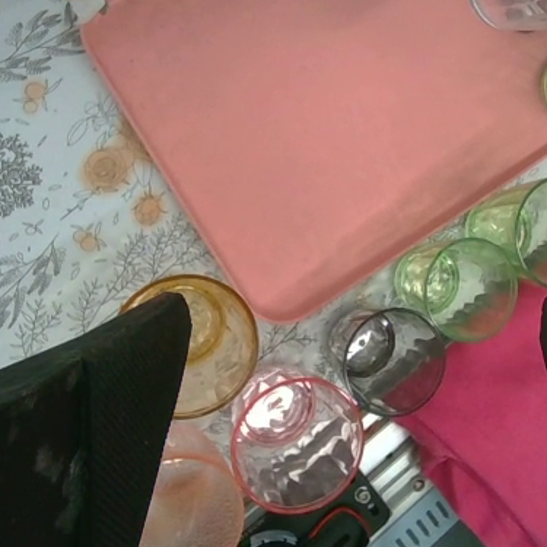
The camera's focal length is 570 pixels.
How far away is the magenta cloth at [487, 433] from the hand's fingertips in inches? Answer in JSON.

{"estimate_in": 13.0}

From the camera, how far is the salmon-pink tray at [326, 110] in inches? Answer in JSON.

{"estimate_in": 17.4}

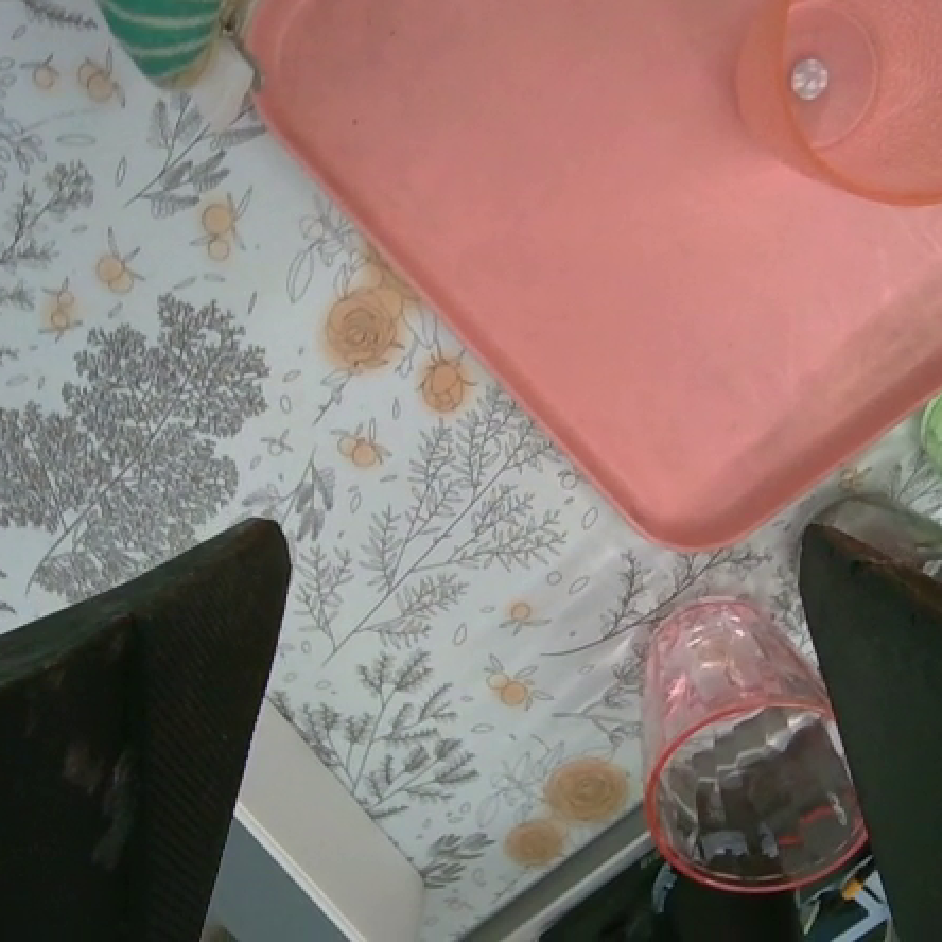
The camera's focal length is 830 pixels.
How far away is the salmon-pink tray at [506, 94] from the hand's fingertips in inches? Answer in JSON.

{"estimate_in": 8.1}

